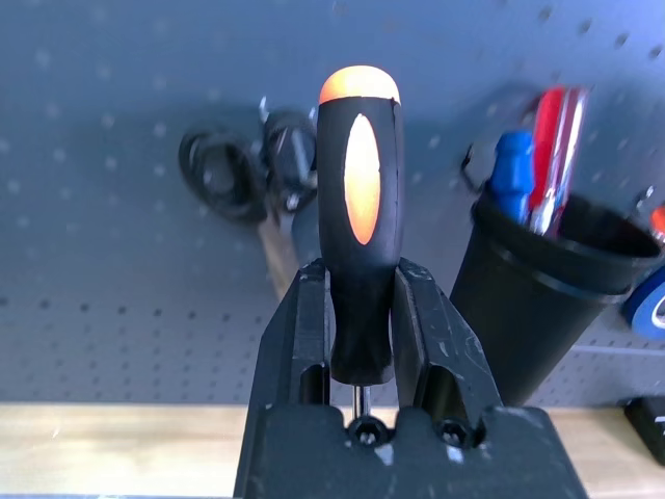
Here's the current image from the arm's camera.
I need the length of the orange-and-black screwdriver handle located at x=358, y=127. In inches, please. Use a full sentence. The overall length of the orange-and-black screwdriver handle located at x=358, y=127 works out to 3.7 inches.
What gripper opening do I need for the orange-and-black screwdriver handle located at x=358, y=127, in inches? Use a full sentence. The width across the orange-and-black screwdriver handle located at x=358, y=127 works out to 0.9 inches.
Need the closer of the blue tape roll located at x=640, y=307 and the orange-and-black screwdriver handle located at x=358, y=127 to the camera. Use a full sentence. Checking the blue tape roll located at x=640, y=307 against the orange-and-black screwdriver handle located at x=358, y=127, the one with less depth is the orange-and-black screwdriver handle.
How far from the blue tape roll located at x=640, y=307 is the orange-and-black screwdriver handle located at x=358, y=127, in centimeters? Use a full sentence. Taking depth into account, the orange-and-black screwdriver handle located at x=358, y=127 and the blue tape roll located at x=640, y=307 are 38.1 centimeters apart.
